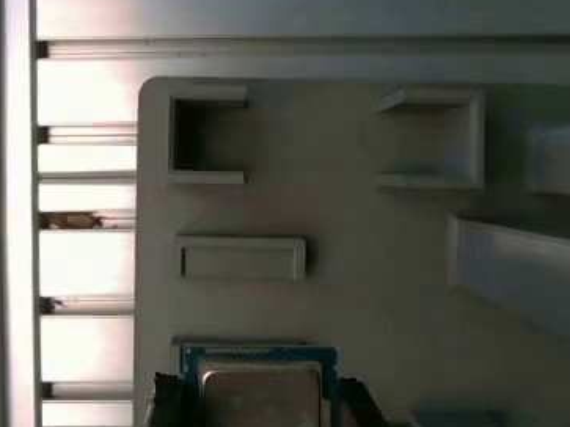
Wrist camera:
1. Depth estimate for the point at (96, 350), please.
Seen from the camera, the point at (96, 350) lies at a depth of 28.7 centimetres.
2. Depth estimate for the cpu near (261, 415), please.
Seen from the camera, the cpu near (261, 415) lies at a depth of 15.4 centimetres.
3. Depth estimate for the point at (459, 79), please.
Seen from the camera, the point at (459, 79) lies at a depth of 29.2 centimetres.
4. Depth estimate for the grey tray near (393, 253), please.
Seen from the camera, the grey tray near (393, 253) lies at a depth of 29.0 centimetres.
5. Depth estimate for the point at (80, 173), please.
Seen from the camera, the point at (80, 173) lies at a depth of 28.1 centimetres.
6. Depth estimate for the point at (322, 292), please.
Seen from the camera, the point at (322, 292) lies at a depth of 28.8 centimetres.
